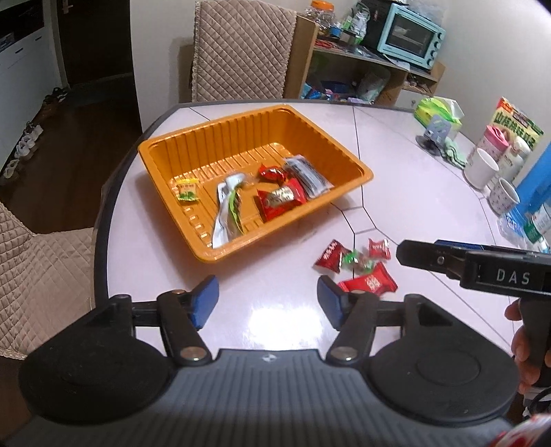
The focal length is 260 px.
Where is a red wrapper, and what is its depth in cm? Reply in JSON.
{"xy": [377, 283], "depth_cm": 28.5}
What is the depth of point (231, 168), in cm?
40.6
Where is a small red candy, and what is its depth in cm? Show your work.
Position in the image: (276, 174)
Edge pixels: (258, 170), (286, 177)
Size in the image = √((286 - 258)² + (177 - 170)²) = 29 px
True size ≈ 4.4 cm
Depth = focal length · true size / size in the image = 260 · 4.4 / 29 = 39.4 cm
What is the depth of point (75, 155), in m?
1.372
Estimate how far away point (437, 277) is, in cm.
33.8
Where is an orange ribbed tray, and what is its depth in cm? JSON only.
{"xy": [215, 149], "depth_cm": 39.4}
